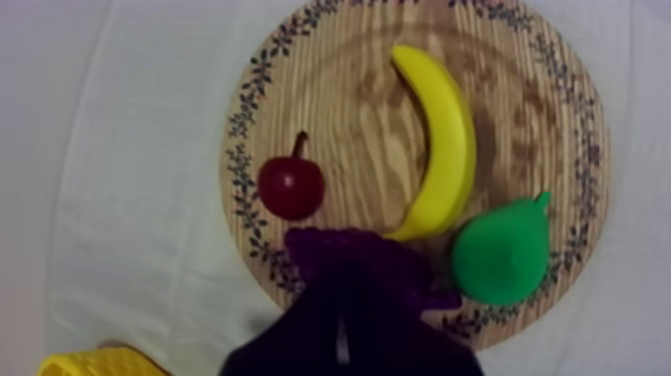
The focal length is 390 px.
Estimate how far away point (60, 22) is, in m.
0.346
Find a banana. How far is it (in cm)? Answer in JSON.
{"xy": [436, 208], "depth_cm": 27.7}
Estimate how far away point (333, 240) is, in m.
0.287
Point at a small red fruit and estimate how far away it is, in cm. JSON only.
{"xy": [290, 175], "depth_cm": 29.1}
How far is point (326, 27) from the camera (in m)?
0.323
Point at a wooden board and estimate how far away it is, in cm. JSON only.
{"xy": [323, 88], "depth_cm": 33.0}
